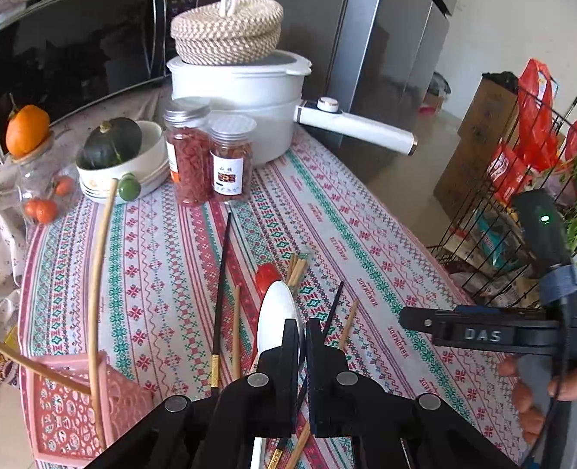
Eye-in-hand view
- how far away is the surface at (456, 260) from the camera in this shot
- 17.3 in
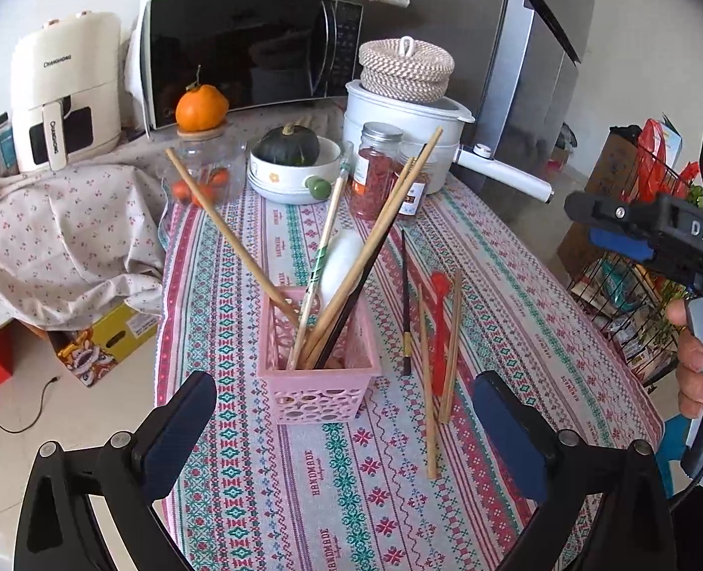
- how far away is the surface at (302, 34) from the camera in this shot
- 17.7 in
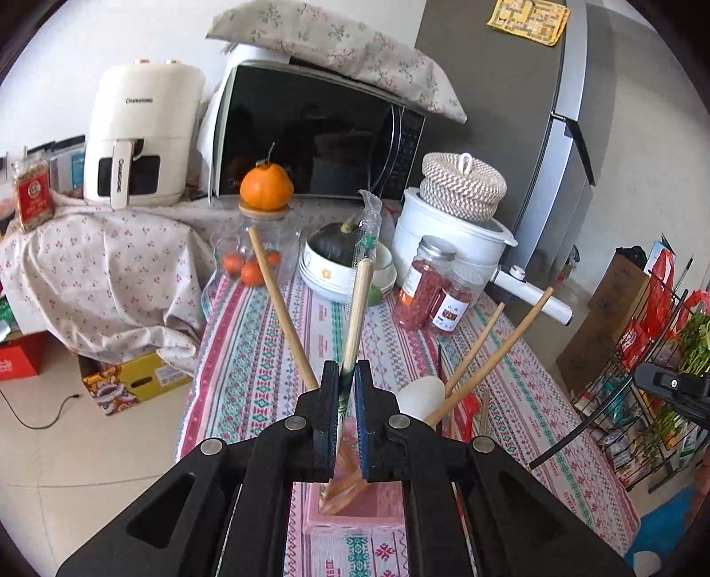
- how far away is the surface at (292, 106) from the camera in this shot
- 15.2 in
